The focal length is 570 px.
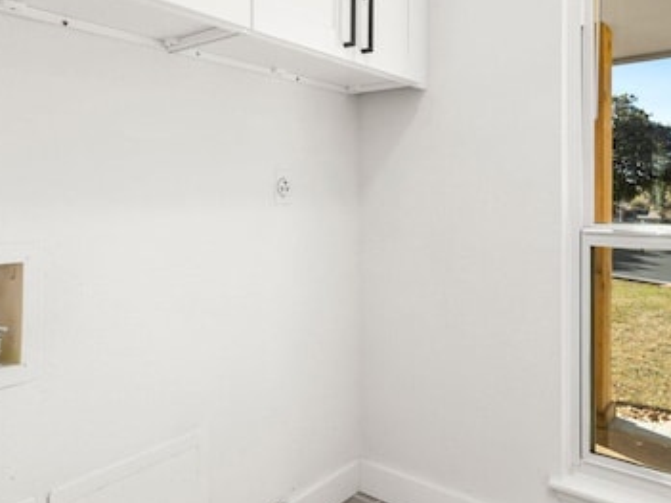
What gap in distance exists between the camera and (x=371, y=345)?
2133mm

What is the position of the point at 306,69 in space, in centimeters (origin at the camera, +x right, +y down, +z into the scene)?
(-9, -55, 169)

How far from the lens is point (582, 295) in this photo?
1673 millimetres

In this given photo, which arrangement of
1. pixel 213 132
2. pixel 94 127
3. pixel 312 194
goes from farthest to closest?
pixel 312 194, pixel 213 132, pixel 94 127

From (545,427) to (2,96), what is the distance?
1.65 metres

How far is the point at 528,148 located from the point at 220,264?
0.97 meters

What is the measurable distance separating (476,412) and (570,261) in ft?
1.91

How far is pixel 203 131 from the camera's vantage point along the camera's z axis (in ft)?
5.07

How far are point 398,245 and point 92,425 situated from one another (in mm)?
1092

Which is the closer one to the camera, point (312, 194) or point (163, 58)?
point (163, 58)

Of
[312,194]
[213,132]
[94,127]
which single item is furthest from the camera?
[312,194]

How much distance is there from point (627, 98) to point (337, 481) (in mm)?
1572

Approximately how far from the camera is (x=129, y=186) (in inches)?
55.0

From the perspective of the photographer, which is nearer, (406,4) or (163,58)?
(163,58)

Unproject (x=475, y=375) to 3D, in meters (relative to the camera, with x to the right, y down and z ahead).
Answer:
(0.45, 0.40, 1.87)

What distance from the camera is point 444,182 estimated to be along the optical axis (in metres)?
1.87

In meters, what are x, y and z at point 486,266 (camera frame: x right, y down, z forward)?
(0.48, 0.04, 1.81)

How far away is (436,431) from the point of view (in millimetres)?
1978

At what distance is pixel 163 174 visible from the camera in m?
1.46

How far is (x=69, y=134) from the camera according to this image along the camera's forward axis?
1276 mm

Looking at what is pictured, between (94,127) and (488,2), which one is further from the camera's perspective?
(488,2)

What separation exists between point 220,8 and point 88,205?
542 mm

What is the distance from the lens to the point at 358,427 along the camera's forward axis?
218 centimetres
